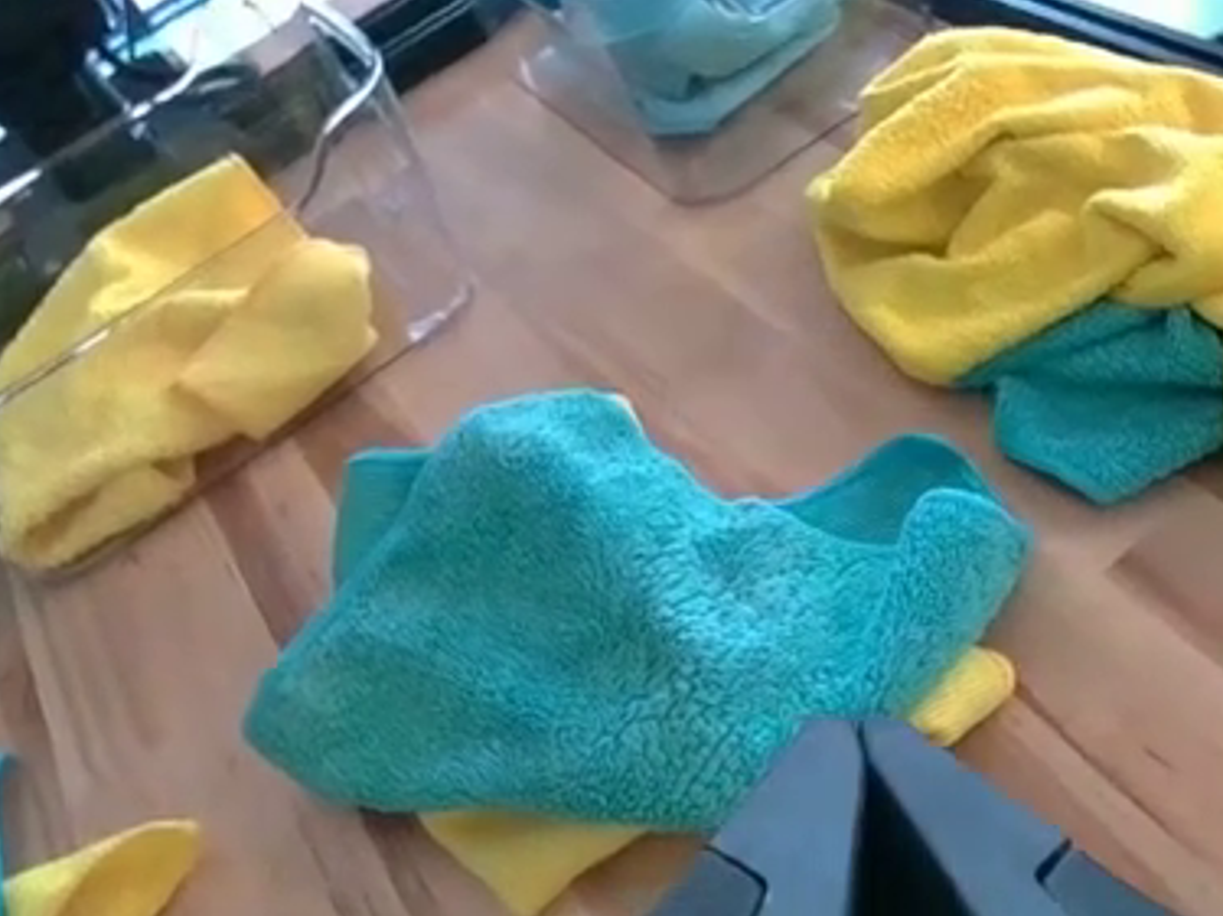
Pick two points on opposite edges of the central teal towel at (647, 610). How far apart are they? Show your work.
Physical size ≈ 20.1 cm
Endpoints: (333, 589), (983, 634)
Size in pixels = √((983 − 333)² + (634 − 589)²) = 652 px
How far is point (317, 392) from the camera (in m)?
0.457
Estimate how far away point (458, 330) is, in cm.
47.1
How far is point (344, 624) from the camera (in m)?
0.324
